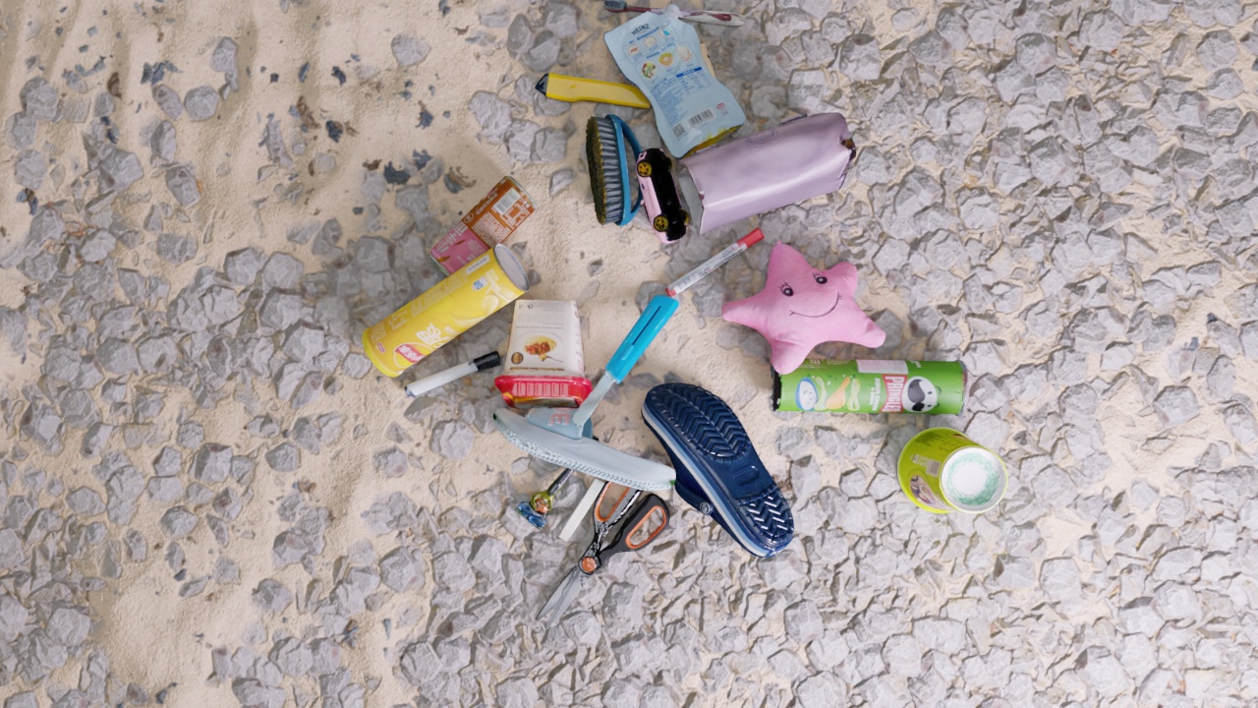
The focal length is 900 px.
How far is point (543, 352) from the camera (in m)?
1.07
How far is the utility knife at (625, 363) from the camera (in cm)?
111.9
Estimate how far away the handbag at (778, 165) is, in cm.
110.7
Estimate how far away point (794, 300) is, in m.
1.09
